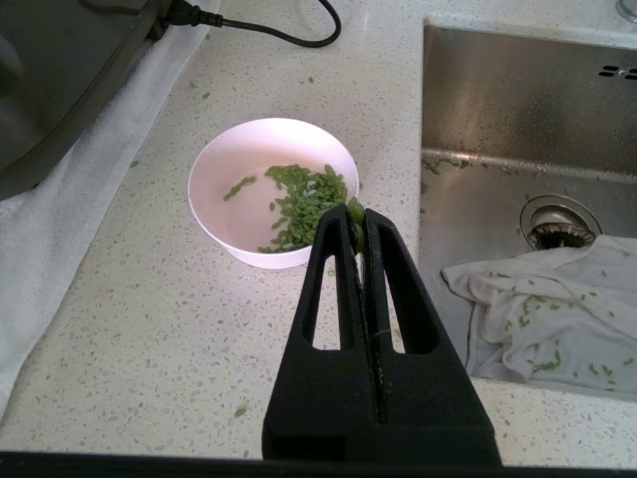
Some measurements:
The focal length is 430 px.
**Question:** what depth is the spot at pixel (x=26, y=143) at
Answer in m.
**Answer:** 0.259 m or so.

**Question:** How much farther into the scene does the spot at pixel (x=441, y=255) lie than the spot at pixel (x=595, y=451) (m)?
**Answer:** Depth difference is 0.295 m.

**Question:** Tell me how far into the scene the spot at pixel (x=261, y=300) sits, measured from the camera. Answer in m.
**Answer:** Looks like 0.297 m.

